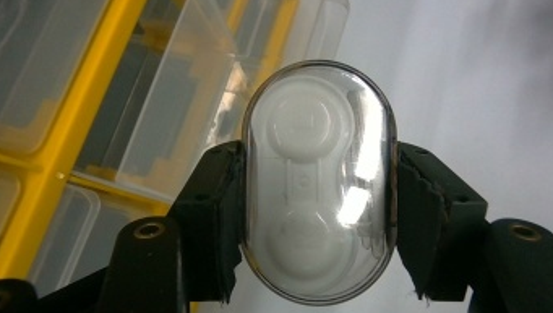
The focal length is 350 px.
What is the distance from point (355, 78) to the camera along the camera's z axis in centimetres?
8.5

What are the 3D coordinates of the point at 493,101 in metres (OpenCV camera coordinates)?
(0.209, -0.053, 0.333)

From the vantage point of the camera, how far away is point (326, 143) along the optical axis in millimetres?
83

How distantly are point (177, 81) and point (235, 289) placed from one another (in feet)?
0.69

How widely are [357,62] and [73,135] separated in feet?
0.95

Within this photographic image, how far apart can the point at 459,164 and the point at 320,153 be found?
0.29 m

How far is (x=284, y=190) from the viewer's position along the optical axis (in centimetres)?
8.3

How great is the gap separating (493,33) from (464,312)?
27.1cm

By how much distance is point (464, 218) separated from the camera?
0.207ft

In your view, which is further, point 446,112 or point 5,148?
point 446,112

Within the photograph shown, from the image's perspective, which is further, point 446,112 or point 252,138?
point 446,112

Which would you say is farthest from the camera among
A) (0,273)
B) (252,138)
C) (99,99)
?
(99,99)

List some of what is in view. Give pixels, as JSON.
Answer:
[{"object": "open clear drawer", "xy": [174, 117]}, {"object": "clear oval capsule", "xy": [317, 179]}]

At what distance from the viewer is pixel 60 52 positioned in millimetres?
154

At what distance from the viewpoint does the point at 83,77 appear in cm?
15.3

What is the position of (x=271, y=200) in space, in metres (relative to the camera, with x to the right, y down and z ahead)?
(-0.001, 0.010, 0.083)

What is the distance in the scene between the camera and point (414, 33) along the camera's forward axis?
1.200 ft

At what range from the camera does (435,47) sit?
35.7 centimetres
